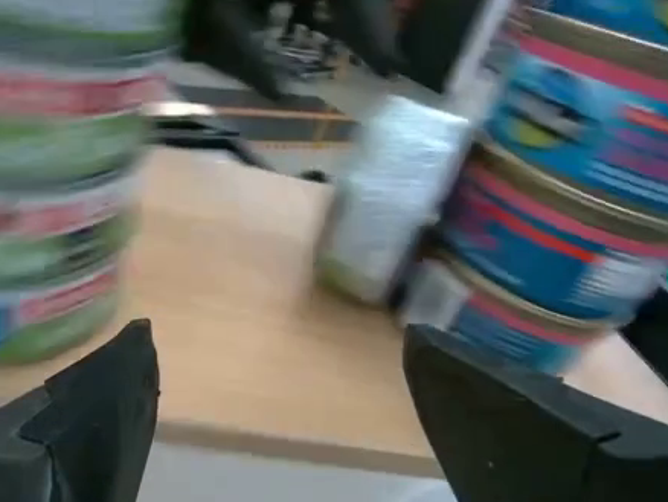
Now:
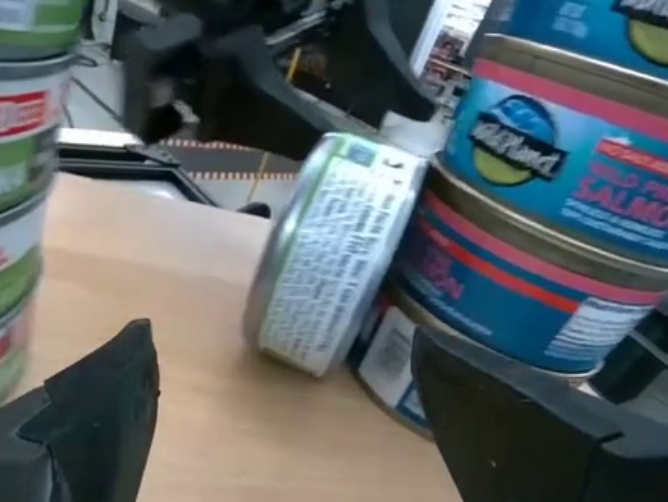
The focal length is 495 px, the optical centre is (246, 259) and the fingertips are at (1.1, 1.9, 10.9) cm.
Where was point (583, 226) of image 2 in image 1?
[608, 187]
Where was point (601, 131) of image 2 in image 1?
[630, 101]
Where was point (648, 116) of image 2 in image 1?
out of view
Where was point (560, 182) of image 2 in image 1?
[589, 147]
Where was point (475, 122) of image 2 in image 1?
[515, 93]
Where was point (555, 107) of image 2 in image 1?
[589, 79]
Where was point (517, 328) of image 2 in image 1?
[546, 279]
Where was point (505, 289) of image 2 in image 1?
[536, 243]
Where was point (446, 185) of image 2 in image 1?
[486, 150]
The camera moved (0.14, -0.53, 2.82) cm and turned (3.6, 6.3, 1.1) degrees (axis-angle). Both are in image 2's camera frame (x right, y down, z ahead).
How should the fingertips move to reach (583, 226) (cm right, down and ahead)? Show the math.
Match in image 1: (608, 187)
Lens distortion: small
Corrected for the turn = (608, 187) rotated by (-3.6, -6.3, -1.1) degrees = (527, 216)
Parallax in x = 527 − 583 = -56 px
Pixels from centre = 527 − 246 = 281 px
Depth = (focal length × move right − pixels from centre × move ahead) ÷ parallax = (495 × 0.14 − 281 × 2.82) ÷ (-56) = (69.3 − 792.42) ÷ (-56) = -723.12 ÷ (-56) = 12.9 cm
Right of the camera = (x − centre x) × depth ÷ focal length = (583 − 246) × 12.9 ÷ 495 = 8.8 cm
Down from the camera = (y − centre y) × depth ÷ focal length = (226 − 259) × 12.9 ÷ 495 = -0.9 cm
Offset = (right, down, depth) − fingertips = (8.8, -0.9, 12.9) − (1.1, 1.9, 10.9) = (7.7, -2.8, 2.0) cm
Between the fingers? no
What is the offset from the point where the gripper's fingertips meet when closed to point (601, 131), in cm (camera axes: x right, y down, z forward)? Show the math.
Match in image 1: (630, 101)
Lens distortion: small
Corrected for the turn = (630, 101) rotated by (-3.6, -6.3, -1.1) degrees = (541, 139)
Parallax in x = 541 − 601 = -60 px
Pixels from centre = 541 − 246 = 295 px
Depth = (focal length × move right − pixels from centre × move ahead) ÷ parallax = (495 × 0.14 − 295 × 2.82) ÷ (-60) = (69.3 − 831.9) ÷ (-60) = -762.6 ÷ (-60) = 12.7 cm
Right of the camera = (x − centre x) × depth ÷ focal length = (601 − 246) × 12.7 ÷ 495 = 9.1 cm
Down from the camera = (y − centre y) × depth ÷ focal length = (131 − 259) × 12.7 ÷ 495 = -3.3 cm
Offset = (right, down, depth) − fingertips = (9.1, -3.3, 12.7) − (1.1, 1.9, 10.9) = (8.0, -5.2, 1.8) cm
Between the fingers? no
